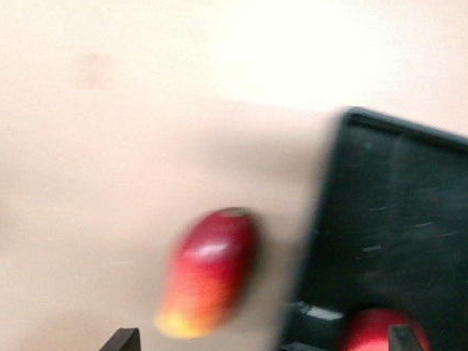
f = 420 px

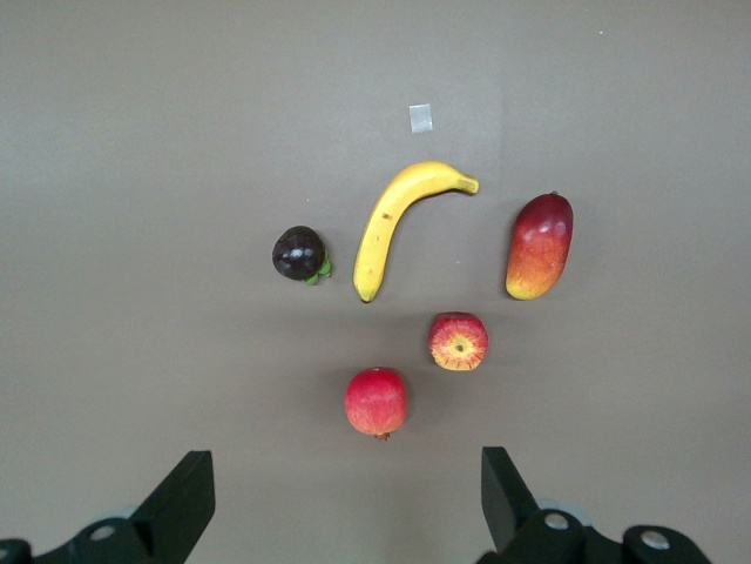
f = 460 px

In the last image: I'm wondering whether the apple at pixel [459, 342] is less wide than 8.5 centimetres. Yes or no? Yes
